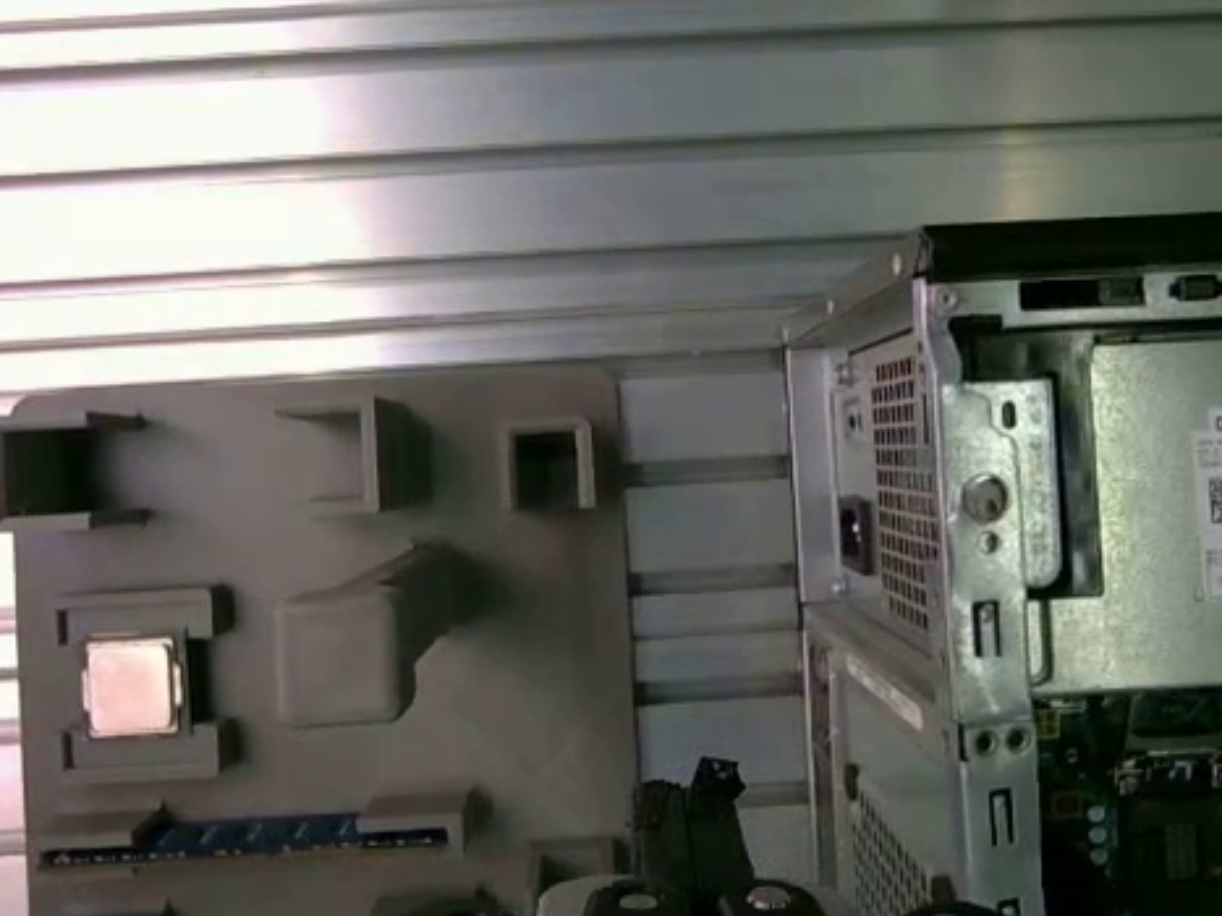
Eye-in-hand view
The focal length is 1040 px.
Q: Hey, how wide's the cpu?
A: It's about 3.5 cm across.
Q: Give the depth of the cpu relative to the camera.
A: The camera is 35.8 cm from the cpu.
